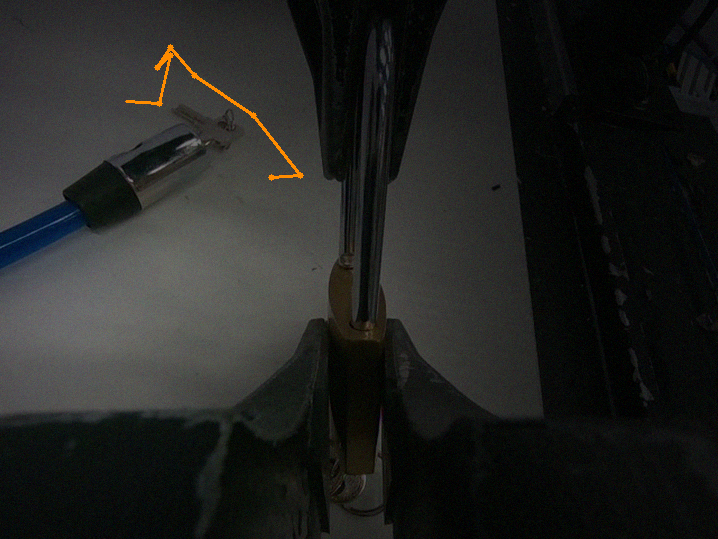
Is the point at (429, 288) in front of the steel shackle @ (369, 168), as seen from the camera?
No.
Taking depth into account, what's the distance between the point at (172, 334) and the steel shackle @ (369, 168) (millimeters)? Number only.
119
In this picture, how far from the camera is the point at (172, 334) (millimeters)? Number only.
172
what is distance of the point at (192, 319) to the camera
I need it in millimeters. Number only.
177
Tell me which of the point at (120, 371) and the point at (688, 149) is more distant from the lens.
point at (688, 149)
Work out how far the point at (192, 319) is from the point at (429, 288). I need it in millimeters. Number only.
104
